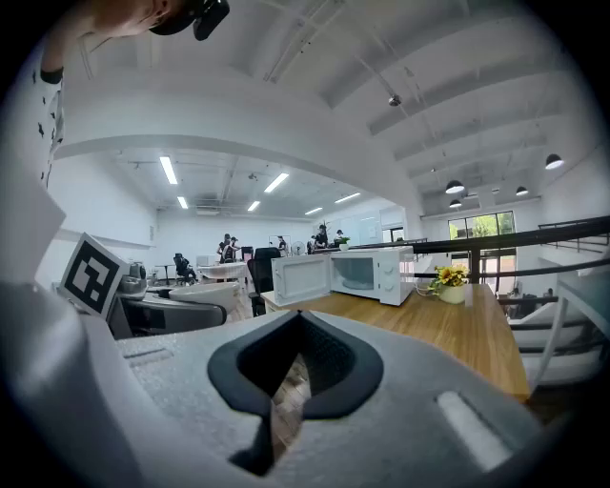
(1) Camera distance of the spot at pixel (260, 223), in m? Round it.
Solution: 5.61 m
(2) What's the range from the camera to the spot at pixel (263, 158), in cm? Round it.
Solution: 158 cm
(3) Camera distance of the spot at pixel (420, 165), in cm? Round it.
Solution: 364 cm
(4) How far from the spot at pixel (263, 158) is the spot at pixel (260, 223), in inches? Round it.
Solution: 166 in
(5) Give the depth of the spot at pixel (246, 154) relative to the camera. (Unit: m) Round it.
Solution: 1.45 m
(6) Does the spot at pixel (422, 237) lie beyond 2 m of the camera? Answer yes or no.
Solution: yes
